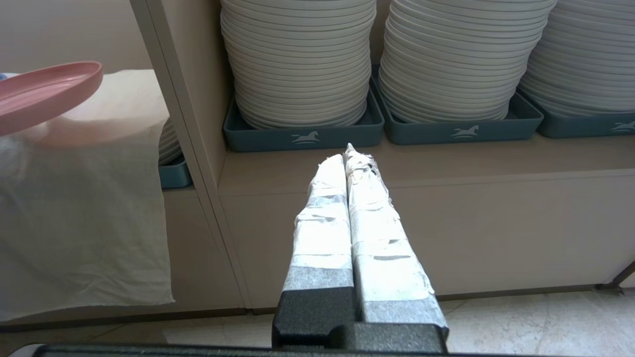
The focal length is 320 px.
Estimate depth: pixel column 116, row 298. The range from the camera to pixel column 116, row 298 is 54.7 cm.
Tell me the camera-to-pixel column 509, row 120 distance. In this image, the depth of pixel column 509, row 120 is roughly 49.5 cm.
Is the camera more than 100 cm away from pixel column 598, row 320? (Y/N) N
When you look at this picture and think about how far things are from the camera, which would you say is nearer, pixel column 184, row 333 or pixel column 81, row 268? Checking pixel column 184, row 333 against pixel column 81, row 268, the one with less depth is pixel column 81, row 268.
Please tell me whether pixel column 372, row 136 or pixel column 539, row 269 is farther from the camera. Of the two, pixel column 372, row 136 and pixel column 539, row 269, the farther is pixel column 539, row 269.
